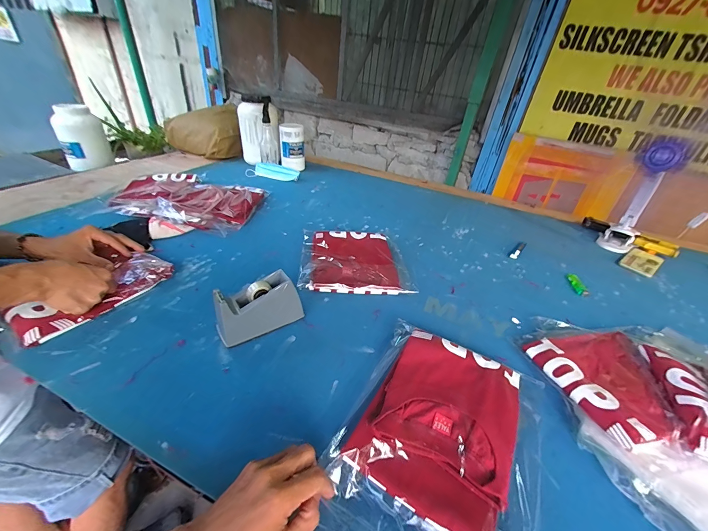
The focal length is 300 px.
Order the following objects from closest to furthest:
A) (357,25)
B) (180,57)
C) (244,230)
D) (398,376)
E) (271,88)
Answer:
(398,376), (244,230), (357,25), (271,88), (180,57)

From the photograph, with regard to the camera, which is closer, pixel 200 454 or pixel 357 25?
pixel 200 454

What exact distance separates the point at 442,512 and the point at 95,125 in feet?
5.50

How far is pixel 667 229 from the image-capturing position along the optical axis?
1.08m

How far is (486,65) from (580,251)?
0.76m

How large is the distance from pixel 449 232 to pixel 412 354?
53.8 centimetres

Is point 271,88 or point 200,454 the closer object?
point 200,454

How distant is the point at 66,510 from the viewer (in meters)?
0.62

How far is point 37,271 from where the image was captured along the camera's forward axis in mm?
438

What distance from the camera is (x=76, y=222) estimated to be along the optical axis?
0.76 m

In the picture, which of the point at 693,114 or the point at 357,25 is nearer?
the point at 693,114

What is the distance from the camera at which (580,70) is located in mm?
1044

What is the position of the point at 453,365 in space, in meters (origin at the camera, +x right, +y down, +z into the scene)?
(0.156, 0.157, 0.467)

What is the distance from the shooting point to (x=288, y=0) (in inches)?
56.39

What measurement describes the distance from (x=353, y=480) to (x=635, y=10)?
149.1cm

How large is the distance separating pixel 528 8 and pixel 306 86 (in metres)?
1.01

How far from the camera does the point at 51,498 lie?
0.59m

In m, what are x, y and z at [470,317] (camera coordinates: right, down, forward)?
(0.237, 0.106, 0.605)

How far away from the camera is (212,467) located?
1.147 feet

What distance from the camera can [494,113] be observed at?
1239 millimetres

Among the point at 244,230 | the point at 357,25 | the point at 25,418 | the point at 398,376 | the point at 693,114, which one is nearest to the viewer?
the point at 398,376

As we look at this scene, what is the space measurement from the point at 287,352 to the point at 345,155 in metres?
1.28

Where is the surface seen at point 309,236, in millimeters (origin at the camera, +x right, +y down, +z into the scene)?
(-117, -77, 776)
